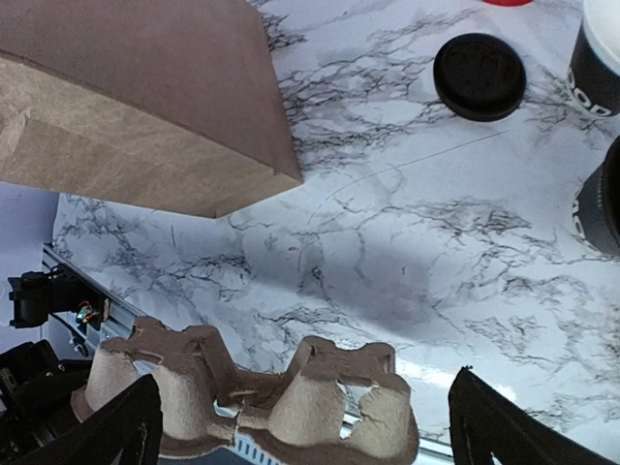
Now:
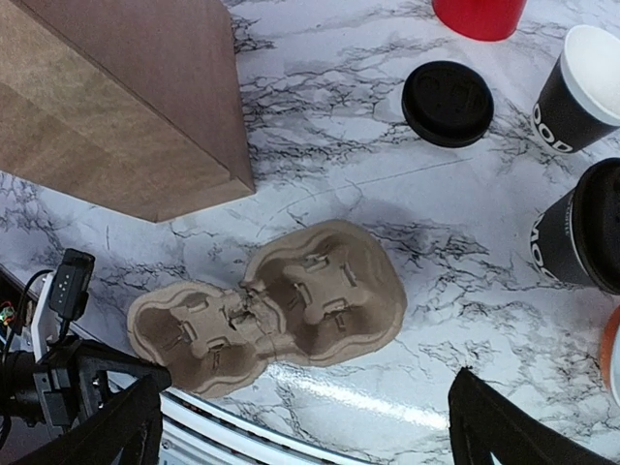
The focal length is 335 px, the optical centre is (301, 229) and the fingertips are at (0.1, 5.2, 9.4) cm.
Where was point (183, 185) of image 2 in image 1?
[232, 184]
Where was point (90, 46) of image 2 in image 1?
[120, 87]
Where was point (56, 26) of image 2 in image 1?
[86, 80]
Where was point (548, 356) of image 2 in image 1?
[596, 332]
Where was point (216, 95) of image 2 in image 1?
[253, 97]
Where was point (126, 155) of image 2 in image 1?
[174, 166]
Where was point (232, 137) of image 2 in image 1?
[273, 134]
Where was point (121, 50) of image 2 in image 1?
[149, 83]
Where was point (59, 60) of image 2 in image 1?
[96, 104]
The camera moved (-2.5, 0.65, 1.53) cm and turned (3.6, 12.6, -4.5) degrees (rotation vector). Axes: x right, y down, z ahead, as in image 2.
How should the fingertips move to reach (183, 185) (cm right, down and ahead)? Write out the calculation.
Same point in image 1: (232, 184)
Lens distortion: too large to triangulate
Estimated depth ≈ 25.7 cm
Right of the camera ≈ -9.5 cm
Down from the camera ≈ -3.6 cm
Offset = (right, down, depth) - fingertips = (-9.5, -3.6, 25.7) - (0.1, 5.2, 9.4) = (-9.6, -8.8, 16.3) cm
Between the fingers? no
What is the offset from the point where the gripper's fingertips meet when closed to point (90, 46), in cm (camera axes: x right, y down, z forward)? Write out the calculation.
Same point in image 1: (120, 87)
Lens distortion: too large to triangulate
Estimated depth ≈ 10.4 cm
Right of the camera ≈ -8.7 cm
Down from the camera ≈ -7.5 cm
Offset = (right, down, depth) - fingertips = (-8.7, -7.5, 10.4) - (0.1, 5.2, 9.4) = (-8.8, -12.7, 1.0) cm
Between the fingers? no
